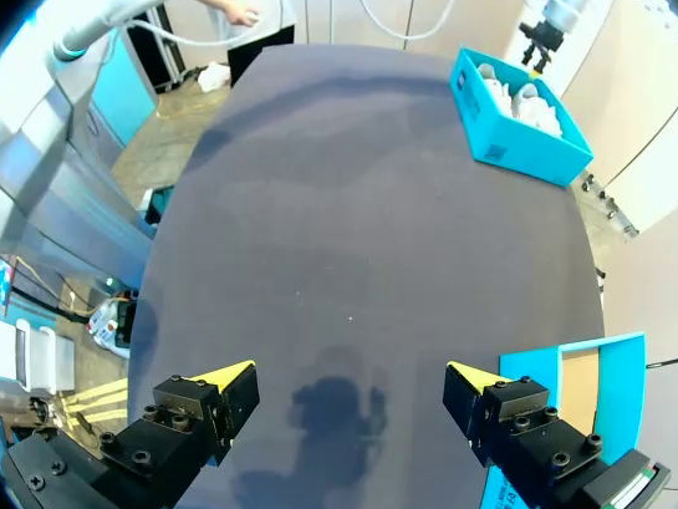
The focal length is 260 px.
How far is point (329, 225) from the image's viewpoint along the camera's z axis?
435 millimetres

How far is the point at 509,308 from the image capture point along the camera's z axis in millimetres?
374

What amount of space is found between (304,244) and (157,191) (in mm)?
1021

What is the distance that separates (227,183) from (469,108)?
1.887 ft

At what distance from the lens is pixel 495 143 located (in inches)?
17.37

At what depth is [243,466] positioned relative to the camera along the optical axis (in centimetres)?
28.2

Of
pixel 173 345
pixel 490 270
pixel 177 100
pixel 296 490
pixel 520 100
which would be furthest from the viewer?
pixel 177 100

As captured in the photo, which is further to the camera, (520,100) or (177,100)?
(177,100)

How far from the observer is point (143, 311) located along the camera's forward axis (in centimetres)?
37.6

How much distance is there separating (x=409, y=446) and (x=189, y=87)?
312.9 centimetres

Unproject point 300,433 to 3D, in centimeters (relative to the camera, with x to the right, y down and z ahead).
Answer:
(-5.9, 25.4, 30.8)

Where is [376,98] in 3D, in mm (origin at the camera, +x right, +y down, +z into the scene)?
(90, -399, 582)

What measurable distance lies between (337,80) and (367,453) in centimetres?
84.3

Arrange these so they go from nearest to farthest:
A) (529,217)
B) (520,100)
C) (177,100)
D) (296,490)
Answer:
(296,490)
(529,217)
(520,100)
(177,100)

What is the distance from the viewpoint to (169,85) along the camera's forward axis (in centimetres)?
190.1

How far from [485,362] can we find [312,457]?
0.301 m

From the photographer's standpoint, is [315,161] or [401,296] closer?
[401,296]

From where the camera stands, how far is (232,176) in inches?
19.05

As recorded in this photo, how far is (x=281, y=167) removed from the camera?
0.488m

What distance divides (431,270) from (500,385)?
33.9 cm

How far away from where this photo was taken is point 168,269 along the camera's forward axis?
408 mm

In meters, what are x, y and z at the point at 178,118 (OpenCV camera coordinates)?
(-1.418, -1.212, 1.769)

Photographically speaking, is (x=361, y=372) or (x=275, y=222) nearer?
(x=361, y=372)
